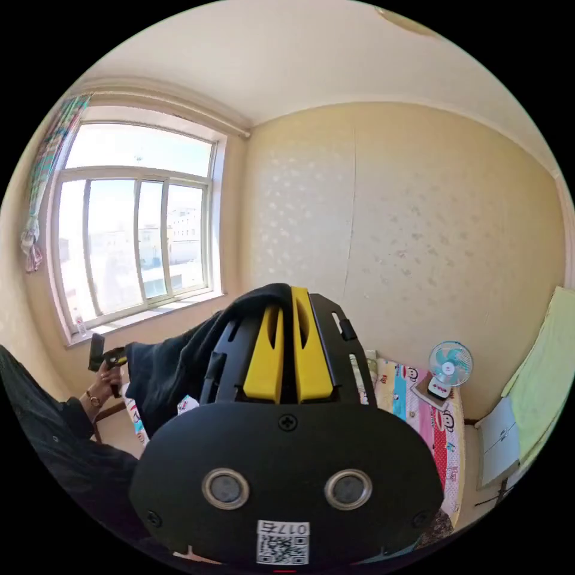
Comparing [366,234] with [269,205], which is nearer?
[366,234]

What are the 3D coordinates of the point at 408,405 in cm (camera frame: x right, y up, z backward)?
(83.2, -76.5, -79.7)

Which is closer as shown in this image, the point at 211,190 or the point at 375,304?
the point at 375,304

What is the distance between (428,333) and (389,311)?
389 mm

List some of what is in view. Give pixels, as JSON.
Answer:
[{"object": "striped sheet", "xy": [420, 413]}, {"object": "black long sleeve", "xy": [175, 366]}]

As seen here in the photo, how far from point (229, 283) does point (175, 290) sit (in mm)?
649

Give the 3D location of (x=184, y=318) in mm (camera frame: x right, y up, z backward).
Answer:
(-1052, -268, -1545)

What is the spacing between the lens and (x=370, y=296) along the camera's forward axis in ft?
4.167

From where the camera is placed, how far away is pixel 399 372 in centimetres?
110.9

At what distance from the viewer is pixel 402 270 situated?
3.566 feet

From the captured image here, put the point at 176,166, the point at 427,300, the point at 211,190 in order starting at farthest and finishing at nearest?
the point at 211,190, the point at 176,166, the point at 427,300

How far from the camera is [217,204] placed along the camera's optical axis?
1.667 meters

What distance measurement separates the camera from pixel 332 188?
123.3 cm

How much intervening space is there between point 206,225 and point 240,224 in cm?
40.9

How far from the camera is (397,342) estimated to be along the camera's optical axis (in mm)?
1199

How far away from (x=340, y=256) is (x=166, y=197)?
1.810m

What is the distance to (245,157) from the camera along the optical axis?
5.378 feet

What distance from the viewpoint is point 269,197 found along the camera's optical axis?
159.3 centimetres
